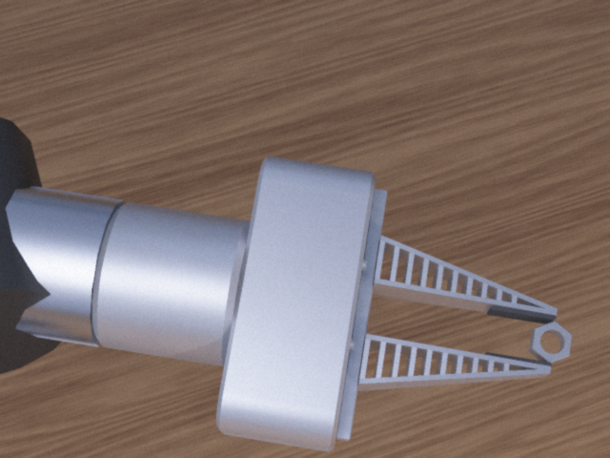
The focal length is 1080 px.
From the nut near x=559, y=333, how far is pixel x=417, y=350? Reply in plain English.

The actual distance between the nut near x=559, y=333 and pixel x=417, y=350 is close to 6.2 cm.

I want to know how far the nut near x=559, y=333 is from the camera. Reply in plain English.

The range from the camera to the nut near x=559, y=333 is 46.3 cm.

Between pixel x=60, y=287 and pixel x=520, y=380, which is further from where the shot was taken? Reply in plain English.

Checking pixel x=520, y=380 against pixel x=60, y=287, the farther from the camera turns out to be pixel x=520, y=380.

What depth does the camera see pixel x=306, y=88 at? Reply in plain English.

In this image, the depth of pixel x=306, y=88 is roughly 91.5 cm.

